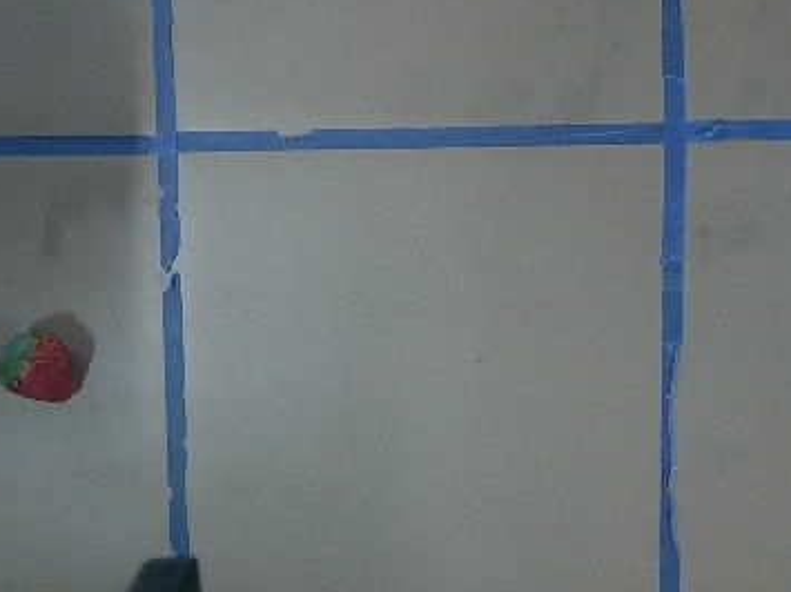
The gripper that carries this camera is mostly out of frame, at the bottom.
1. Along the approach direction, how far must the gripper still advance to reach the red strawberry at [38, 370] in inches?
Roughly 12.4 in.
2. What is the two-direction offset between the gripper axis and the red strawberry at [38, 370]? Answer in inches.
Left 7.8 in / down 2.1 in.
